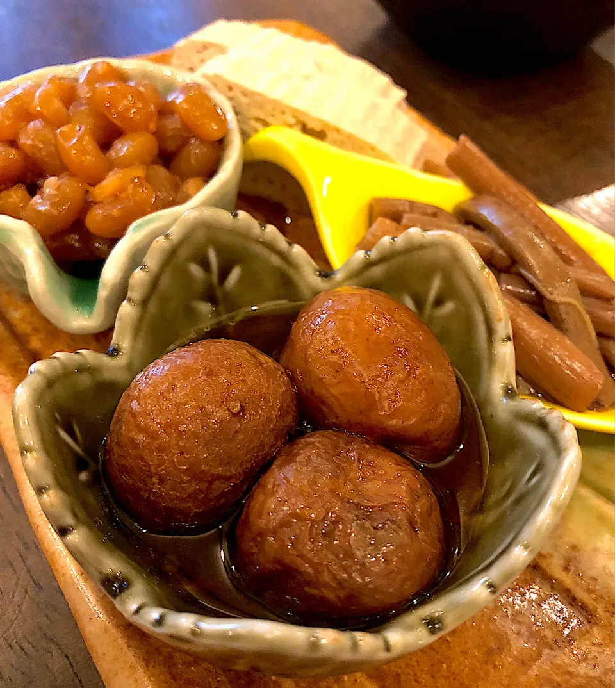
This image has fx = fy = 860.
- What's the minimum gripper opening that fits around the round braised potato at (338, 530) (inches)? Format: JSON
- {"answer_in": 1.2}
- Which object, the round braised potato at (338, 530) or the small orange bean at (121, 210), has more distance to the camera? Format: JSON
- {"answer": "small orange bean"}
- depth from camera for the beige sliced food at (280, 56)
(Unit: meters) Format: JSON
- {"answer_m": 0.217}
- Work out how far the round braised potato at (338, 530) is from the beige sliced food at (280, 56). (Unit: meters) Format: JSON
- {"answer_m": 0.135}
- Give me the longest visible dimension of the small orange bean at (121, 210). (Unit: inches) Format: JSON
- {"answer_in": 0.6}
